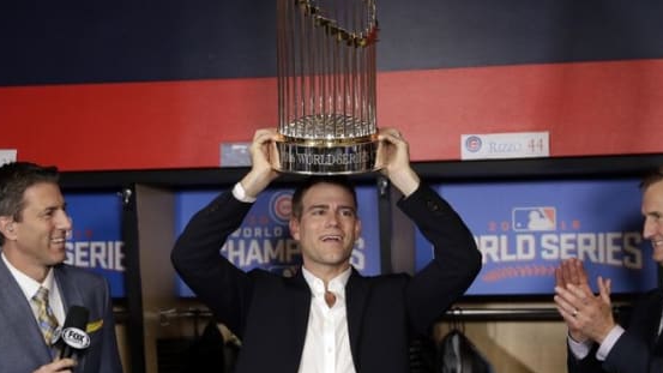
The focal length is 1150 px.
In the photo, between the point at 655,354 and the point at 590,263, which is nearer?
the point at 655,354

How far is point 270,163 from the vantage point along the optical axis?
2897 mm

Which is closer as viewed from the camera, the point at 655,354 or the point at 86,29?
the point at 655,354

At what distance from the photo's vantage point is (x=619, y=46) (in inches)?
136

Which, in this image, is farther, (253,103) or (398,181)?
(253,103)

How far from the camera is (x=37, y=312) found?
296 centimetres

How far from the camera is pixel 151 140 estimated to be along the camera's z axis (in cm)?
367

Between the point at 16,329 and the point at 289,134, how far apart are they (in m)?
0.84

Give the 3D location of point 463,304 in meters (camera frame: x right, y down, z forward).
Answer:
(0.43, 0.38, 3.75)

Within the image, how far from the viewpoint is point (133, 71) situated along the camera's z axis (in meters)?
3.69

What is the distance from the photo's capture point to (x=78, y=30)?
12.2 feet

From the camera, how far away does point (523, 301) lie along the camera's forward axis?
3.73 metres

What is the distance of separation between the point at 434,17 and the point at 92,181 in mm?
1190

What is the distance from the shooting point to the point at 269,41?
362 cm

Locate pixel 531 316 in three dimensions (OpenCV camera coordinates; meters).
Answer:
(0.63, 0.41, 3.62)

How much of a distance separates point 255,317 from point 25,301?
579mm

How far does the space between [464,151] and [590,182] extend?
0.43 meters

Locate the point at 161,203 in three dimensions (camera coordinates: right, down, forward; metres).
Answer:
(-0.54, 0.05, 3.71)

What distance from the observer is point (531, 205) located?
3.64 metres

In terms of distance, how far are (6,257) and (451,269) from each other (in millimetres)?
1155

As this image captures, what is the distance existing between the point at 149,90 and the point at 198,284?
0.90 m
